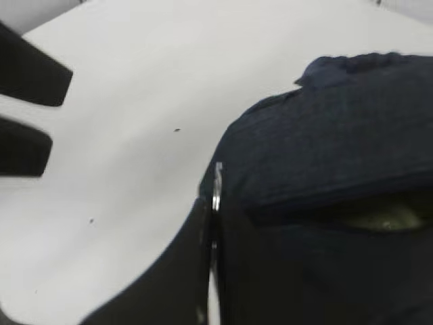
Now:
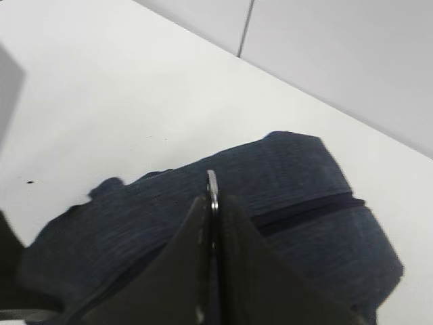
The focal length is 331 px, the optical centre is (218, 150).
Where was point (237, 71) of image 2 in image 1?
[389, 26]
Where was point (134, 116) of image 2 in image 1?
[279, 72]
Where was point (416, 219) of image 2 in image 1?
out of view
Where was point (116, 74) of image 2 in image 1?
[258, 33]
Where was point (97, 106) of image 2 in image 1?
[242, 63]
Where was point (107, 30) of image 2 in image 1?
out of view
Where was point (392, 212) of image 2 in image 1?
out of view
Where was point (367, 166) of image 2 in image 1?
out of view
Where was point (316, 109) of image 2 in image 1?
out of view
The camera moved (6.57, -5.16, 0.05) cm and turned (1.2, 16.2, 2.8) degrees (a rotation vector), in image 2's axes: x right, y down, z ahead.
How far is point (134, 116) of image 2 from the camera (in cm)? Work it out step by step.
Same point in image 1: (279, 72)
Lens distortion: small
Corrected for the turn = (279, 72) rotated by (-1.2, -16.2, -2.8) degrees = (181, 80)
Shift in x = 181 − 134 = 47 px
Pixels from centre = 181 − 218 = -37 px
Depth = (focal length × move right − pixels from centre × move ahead) / shift = (331 × 6.57 − (-37) × 0.05) / 47 = (2174.67 − (-1.85)) / 47 = 2176.52 / 47 = 46.3 cm
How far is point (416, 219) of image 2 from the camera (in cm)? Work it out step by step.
Same point in image 1: out of view, so can't triangulate
Depth ≈ 40.4 cm
